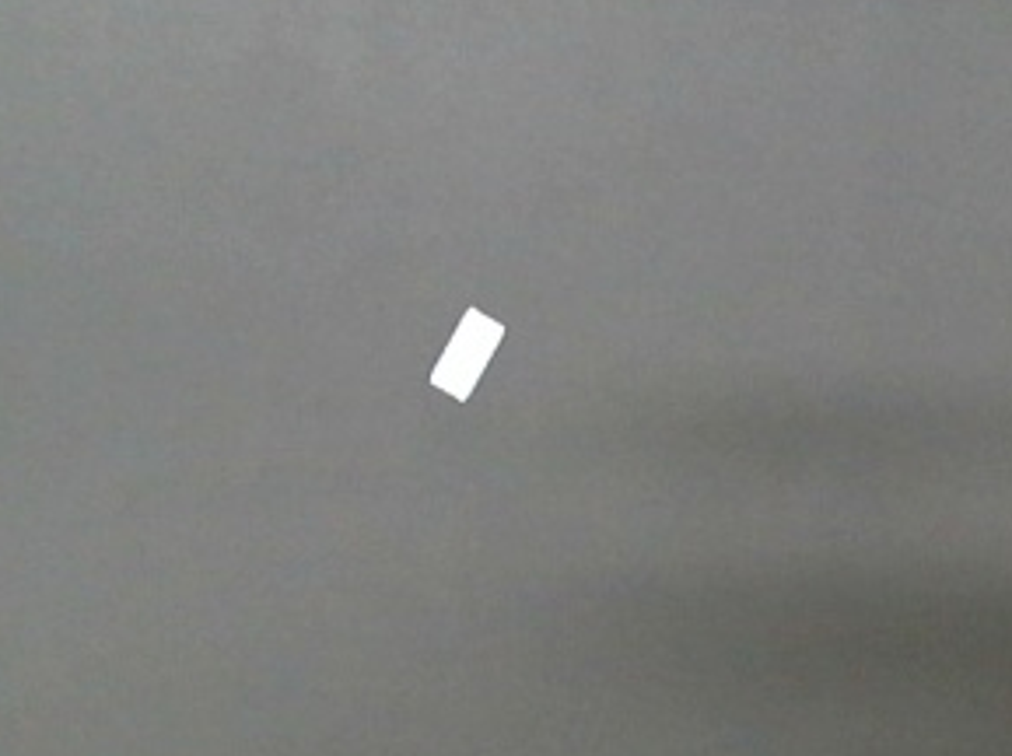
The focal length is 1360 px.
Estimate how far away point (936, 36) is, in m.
0.526
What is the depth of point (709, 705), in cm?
60.6
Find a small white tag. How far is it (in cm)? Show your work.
Position in the image: (470, 358)
Edges: (445, 394), (489, 315)
Size in the image = sqrt((489 - 445)^2 + (394 - 315)^2) = 90 px
Physical size: about 3.8 cm
Depth = focal length * physical size / size in the image = 1360 * 3.8 / 90 = 57.4 cm
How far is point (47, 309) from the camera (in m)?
0.556
